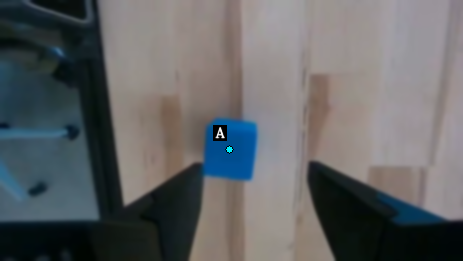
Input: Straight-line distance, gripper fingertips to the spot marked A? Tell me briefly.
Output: Around 33 mm, I'd say.
